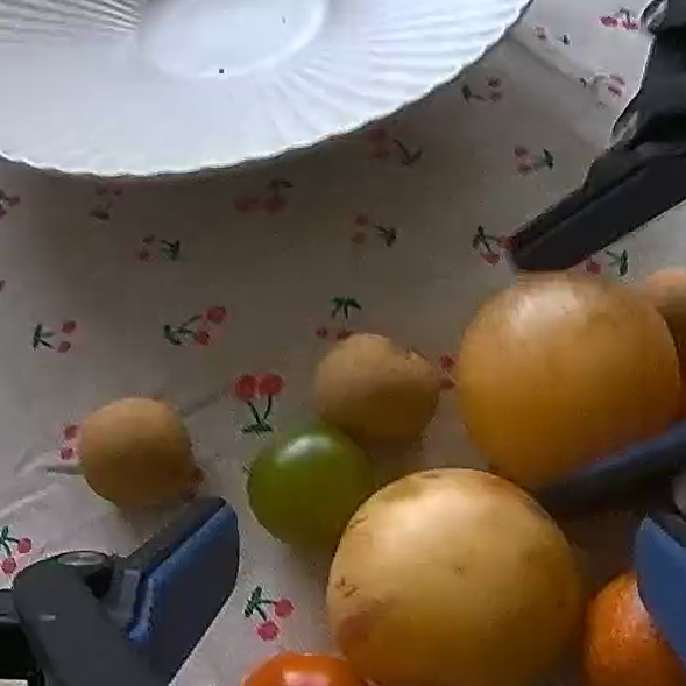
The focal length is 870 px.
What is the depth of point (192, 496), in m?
0.201
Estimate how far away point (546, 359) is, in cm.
18.0
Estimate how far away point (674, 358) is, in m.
0.189
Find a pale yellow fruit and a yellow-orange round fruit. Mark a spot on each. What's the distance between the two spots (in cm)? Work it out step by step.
Pale yellow fruit: pixel (374, 388), depth ≈ 19.5 cm
Yellow-orange round fruit: pixel (638, 683), depth ≈ 15.4 cm
Offset across the image ≈ 7.6 cm
Depth offset = 19.5 - 15.4 = 4.1 cm
Distance = √(offset across the image² + depth offset²) = √(7.6² + 4.1²) = 8.6 cm
